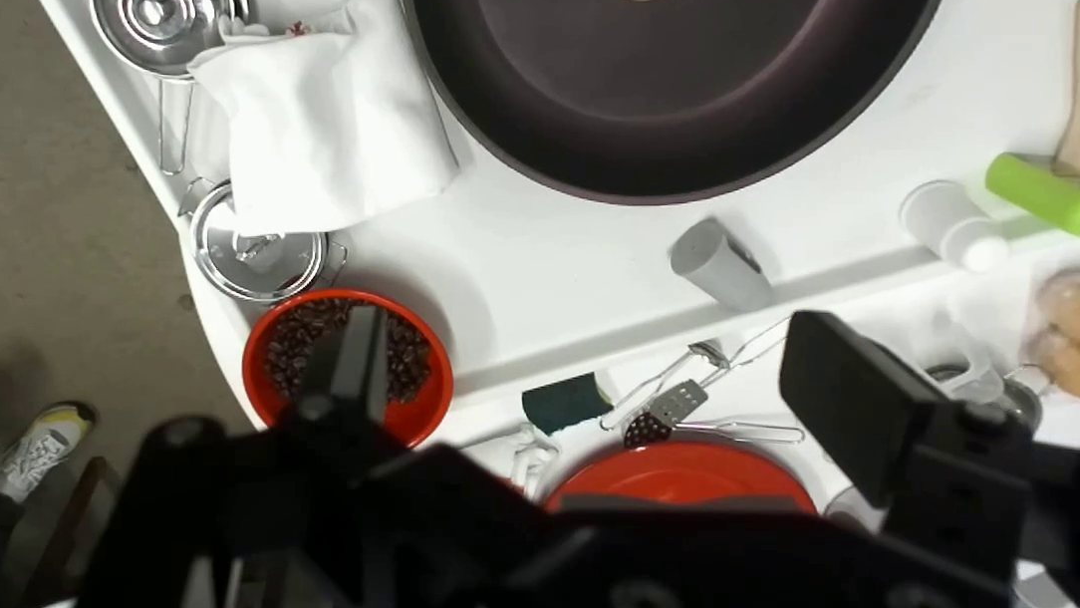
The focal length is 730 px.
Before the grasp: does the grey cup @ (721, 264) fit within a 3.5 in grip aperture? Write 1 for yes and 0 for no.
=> 1
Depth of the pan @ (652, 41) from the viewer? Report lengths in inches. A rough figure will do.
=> It's about 19 in away.
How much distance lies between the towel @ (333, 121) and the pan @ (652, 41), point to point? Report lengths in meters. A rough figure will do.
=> My estimate is 0.22 m.
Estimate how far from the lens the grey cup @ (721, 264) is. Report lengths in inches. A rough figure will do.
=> Roughly 20 in from the viewpoint.
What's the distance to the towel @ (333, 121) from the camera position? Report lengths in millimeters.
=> About 487 mm.
